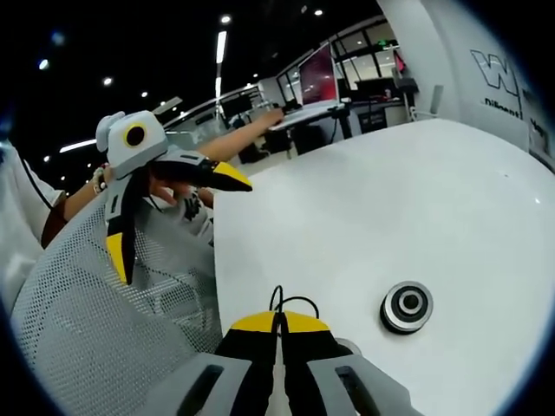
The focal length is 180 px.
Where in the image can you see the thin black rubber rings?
(292, 303)

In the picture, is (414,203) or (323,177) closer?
(414,203)

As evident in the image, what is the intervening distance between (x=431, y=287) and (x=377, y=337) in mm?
67

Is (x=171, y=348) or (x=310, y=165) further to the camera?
(x=310, y=165)

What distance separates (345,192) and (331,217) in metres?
0.064

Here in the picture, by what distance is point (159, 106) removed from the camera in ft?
9.455

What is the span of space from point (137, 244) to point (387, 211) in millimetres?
312

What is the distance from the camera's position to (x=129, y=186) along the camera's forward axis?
0.149 metres

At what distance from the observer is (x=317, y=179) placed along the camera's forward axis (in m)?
0.340

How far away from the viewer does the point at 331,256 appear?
188mm

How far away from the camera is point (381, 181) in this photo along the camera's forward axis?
269mm

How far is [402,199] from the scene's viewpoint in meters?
0.215

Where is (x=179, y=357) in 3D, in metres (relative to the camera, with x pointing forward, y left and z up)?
(0.116, 0.093, -0.127)

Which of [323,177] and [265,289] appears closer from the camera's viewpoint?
[265,289]

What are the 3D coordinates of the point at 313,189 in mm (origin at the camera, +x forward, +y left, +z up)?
(316, -59, 56)

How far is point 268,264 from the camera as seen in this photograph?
0.208 m

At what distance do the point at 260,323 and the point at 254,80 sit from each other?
5.085 meters

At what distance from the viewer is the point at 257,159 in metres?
3.112
